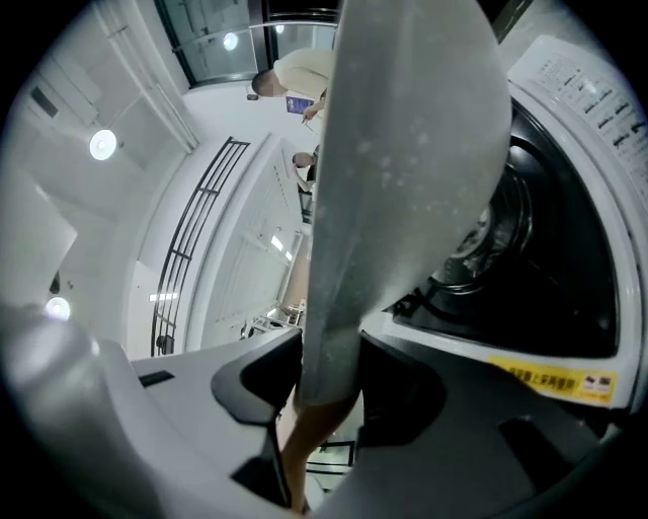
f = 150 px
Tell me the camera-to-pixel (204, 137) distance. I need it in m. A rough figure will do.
The distance between the lens and pixel (204, 137) is 2.6 metres.
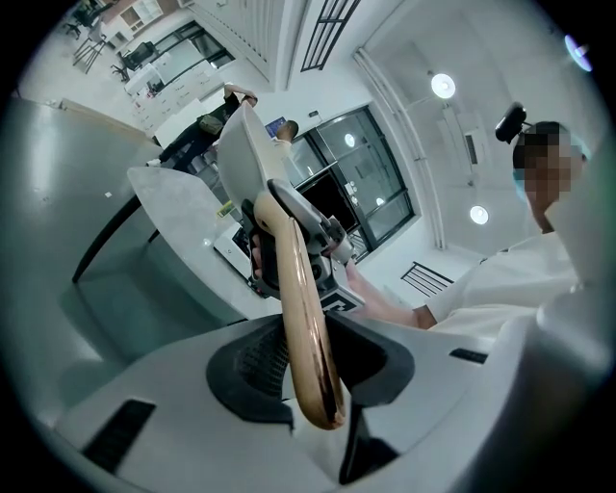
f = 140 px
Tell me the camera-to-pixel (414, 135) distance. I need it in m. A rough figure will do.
The distance between the lens and pixel (414, 135) is 2.6 metres.
